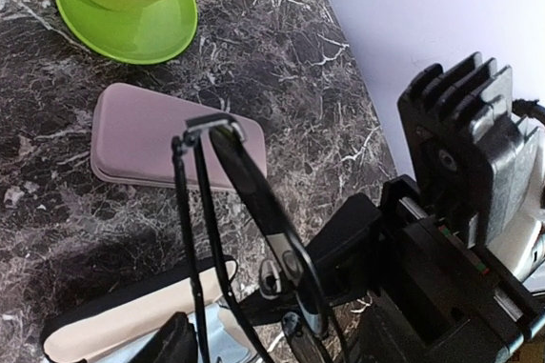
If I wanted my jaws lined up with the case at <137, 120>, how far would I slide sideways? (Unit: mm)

103 millimeters to the left

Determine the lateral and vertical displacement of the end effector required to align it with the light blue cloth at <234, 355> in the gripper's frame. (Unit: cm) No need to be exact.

4 centimeters to the left / 18 centimeters down

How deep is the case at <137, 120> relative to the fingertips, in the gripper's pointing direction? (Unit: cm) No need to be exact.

16 centimeters

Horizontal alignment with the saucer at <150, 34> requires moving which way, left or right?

left

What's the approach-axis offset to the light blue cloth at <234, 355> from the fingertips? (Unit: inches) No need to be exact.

4 inches

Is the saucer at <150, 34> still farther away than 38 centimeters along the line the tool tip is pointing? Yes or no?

no

